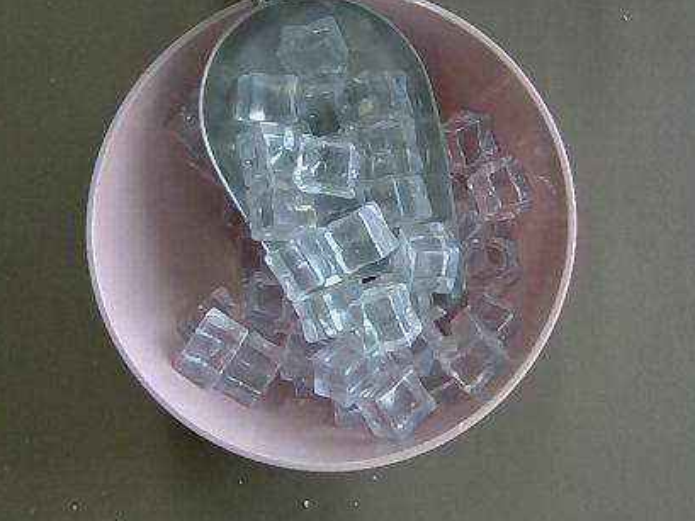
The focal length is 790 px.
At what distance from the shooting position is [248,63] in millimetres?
330

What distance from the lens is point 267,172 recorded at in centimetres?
33.5

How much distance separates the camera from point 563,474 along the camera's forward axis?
0.389 meters

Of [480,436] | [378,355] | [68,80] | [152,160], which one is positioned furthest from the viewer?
[68,80]

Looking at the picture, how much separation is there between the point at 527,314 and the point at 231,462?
17.7 cm

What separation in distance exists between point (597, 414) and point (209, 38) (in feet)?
0.846

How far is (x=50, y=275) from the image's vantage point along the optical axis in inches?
17.11

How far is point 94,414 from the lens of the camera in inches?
16.67

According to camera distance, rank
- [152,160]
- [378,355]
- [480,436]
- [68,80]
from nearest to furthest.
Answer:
1. [378,355]
2. [152,160]
3. [480,436]
4. [68,80]

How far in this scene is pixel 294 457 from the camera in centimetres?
31.6

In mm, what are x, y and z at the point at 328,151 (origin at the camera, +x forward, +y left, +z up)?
(331, 8, 45)

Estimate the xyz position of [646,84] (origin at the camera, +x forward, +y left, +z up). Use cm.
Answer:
(40.4, -15.8, 9.4)

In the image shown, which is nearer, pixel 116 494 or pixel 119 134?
pixel 119 134

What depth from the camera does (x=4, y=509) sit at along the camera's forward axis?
424 millimetres

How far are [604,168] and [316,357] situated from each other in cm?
18.5

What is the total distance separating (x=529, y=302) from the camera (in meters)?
0.338

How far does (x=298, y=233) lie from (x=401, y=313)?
2.15 inches

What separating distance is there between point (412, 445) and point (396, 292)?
0.201 feet

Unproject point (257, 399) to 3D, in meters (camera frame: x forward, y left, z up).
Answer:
(0.355, 0.040, -0.062)

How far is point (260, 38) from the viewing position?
325mm

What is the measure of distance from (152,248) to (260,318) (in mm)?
58

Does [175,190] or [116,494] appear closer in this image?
[175,190]
